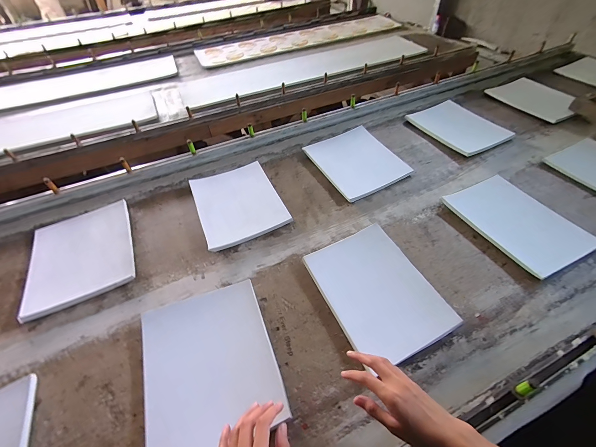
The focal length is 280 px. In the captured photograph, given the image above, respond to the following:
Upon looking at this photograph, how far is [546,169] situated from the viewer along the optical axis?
0.801 meters

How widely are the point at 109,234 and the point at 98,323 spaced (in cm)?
22.0

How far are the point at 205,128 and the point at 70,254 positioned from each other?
0.759m

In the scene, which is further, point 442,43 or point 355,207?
point 442,43

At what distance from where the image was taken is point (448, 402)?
1.419 ft

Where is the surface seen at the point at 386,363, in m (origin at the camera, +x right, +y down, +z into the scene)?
(0.124, 0.196, 0.389)

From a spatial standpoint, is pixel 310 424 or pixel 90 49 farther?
pixel 90 49

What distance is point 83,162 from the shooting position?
3.694ft

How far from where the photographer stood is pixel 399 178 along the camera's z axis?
0.807 metres

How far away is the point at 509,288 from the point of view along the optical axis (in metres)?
0.558

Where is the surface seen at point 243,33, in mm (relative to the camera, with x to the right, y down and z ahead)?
(-358, -1238, 1906)

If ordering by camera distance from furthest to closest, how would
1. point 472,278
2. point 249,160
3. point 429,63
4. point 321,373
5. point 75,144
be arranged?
point 429,63
point 75,144
point 249,160
point 472,278
point 321,373

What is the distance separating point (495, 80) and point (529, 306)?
985mm

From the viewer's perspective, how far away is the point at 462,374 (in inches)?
18.04

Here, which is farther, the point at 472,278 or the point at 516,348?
the point at 472,278

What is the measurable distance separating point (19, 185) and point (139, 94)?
64.4 centimetres

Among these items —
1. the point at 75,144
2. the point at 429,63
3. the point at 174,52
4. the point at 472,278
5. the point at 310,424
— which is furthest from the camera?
the point at 174,52

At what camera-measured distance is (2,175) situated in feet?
3.457

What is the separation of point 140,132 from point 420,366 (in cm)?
122.8

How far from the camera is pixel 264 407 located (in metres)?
0.356

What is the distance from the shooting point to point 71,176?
114.9 cm

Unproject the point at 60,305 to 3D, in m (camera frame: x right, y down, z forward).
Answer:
(-0.485, 0.168, 0.583)

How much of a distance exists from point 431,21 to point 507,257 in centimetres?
222.1
